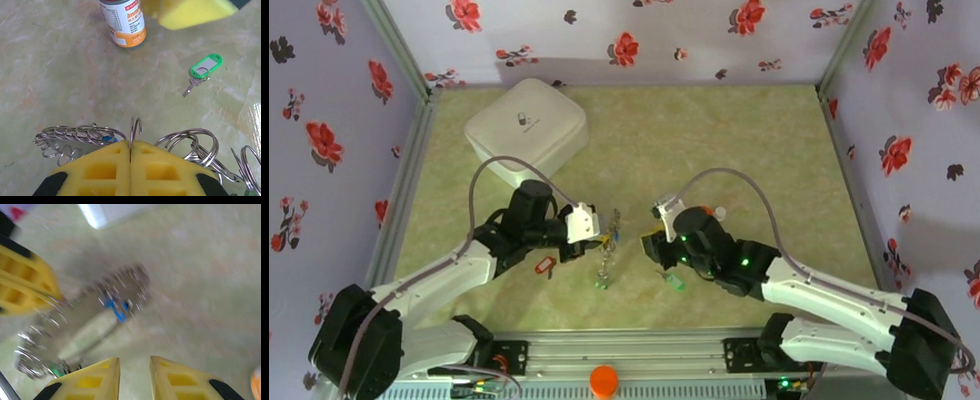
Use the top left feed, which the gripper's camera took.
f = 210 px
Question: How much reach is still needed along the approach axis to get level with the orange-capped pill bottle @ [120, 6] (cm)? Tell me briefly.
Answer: About 18.5 cm along the axis.

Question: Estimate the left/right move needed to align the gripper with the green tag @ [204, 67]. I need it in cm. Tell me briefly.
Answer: 9.5 cm right, approximately.

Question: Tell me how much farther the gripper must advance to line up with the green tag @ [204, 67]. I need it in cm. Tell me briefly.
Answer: The green tag @ [204, 67]: 17.0 cm.

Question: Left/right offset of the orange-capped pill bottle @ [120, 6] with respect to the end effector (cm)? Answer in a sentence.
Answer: That's 1.3 cm left.

